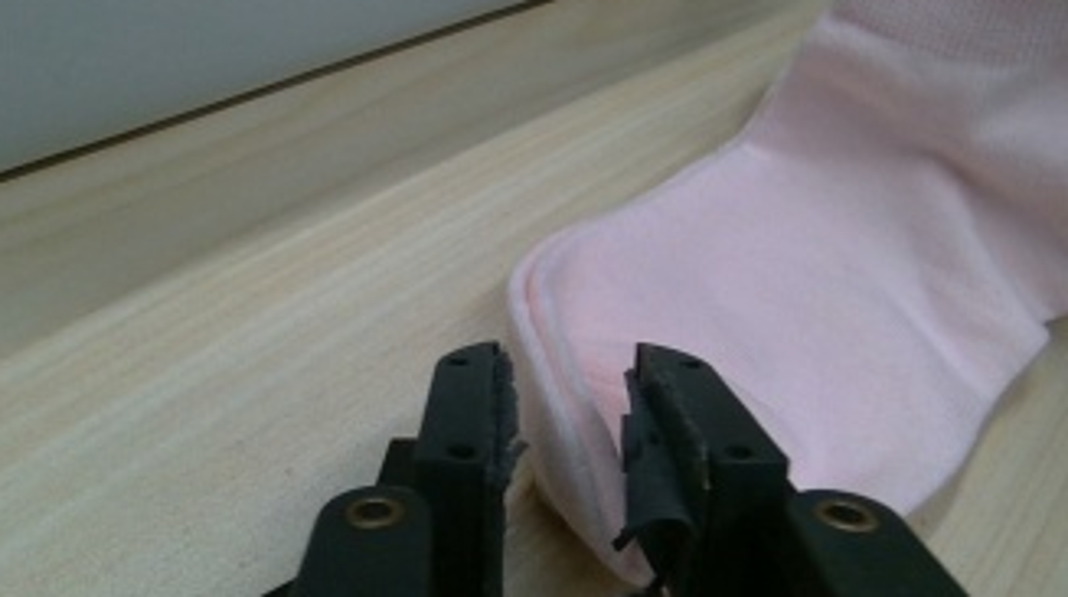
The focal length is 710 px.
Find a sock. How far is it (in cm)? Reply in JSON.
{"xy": [945, 197], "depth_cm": 16.6}
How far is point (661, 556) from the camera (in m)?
0.07
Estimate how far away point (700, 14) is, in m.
0.23
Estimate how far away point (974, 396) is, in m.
0.14
